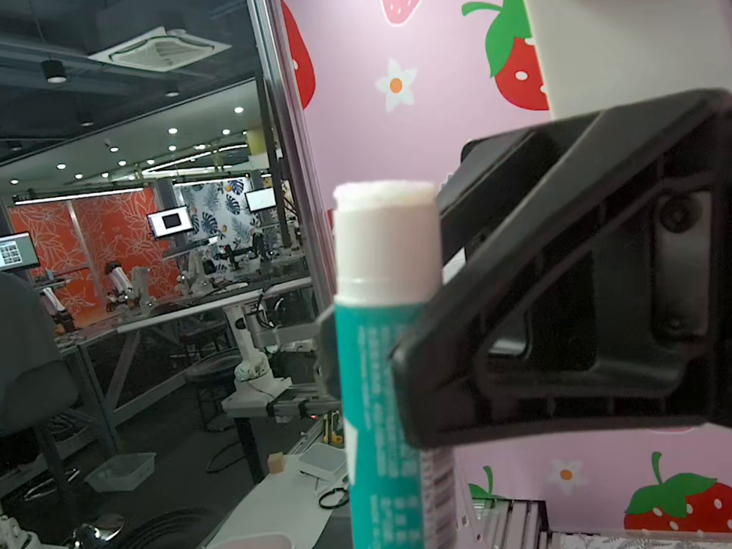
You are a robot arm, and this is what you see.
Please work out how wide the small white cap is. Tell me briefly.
Around 0.7 inches across.
